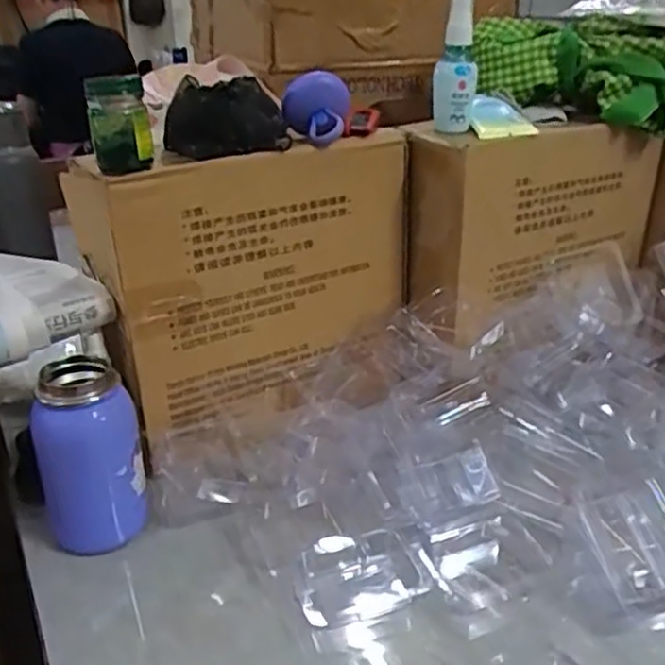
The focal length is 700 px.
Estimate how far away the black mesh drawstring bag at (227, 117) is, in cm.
58.3
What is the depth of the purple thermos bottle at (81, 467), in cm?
53.2
